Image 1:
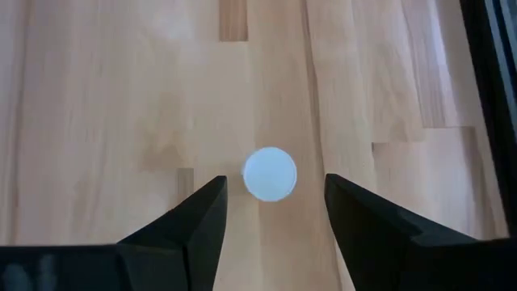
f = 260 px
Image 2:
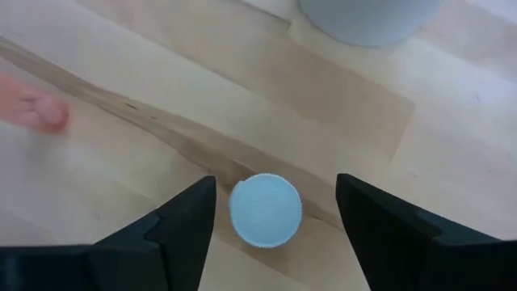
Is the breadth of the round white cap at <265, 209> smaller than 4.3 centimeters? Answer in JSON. {"estimate": true}
